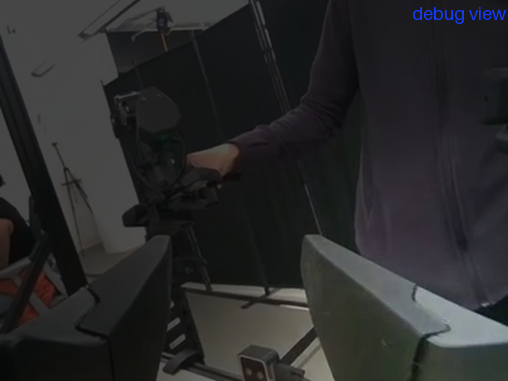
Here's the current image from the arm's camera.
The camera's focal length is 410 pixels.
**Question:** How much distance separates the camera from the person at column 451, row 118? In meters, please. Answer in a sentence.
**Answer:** That's 0.56 metres.

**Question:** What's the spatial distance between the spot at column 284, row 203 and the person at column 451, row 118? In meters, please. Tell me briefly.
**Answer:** About 1.72 metres apart.

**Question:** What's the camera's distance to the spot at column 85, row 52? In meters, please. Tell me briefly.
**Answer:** Approximately 3.49 metres.

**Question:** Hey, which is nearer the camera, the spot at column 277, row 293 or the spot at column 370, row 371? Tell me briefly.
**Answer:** The spot at column 370, row 371.

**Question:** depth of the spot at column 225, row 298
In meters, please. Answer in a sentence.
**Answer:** Its depth is about 2.67 metres.

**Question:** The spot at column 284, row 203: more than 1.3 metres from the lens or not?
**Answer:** Yes.

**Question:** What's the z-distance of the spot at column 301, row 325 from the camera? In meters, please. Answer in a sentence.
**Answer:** The depth is 2.18 metres.

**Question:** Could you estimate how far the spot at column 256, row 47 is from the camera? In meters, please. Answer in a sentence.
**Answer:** It's about 2.03 metres away.

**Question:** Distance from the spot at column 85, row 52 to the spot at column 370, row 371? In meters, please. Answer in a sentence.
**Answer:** They're about 3.96 metres apart.

